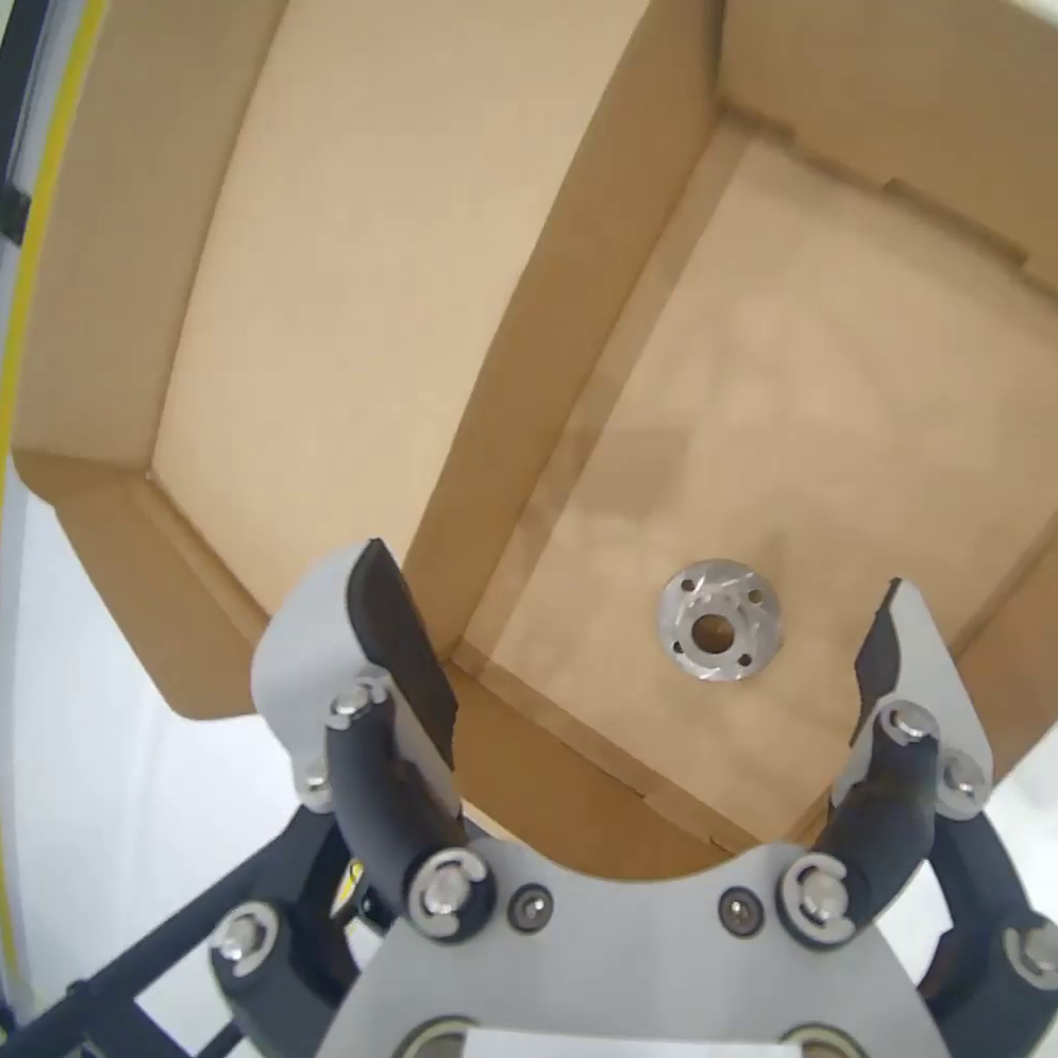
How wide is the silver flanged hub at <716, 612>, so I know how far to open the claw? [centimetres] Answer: 5.5 centimeters
